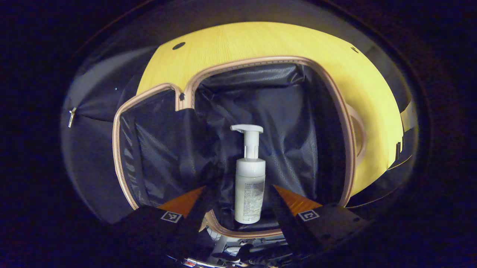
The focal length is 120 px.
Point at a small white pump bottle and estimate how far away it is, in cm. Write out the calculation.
Position in the image: (250, 165)
Opposite edges: (235, 174), (264, 173)
Apparent span = √((264 - 235)² + (174 - 173)²) = 29 px
True span ≈ 4.0 cm
Distance = focal length · true span / apparent span = 120 · 4.0 / 29 = 16.6 cm
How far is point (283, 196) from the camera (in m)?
0.112
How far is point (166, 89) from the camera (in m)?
0.170
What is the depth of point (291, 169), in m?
0.194
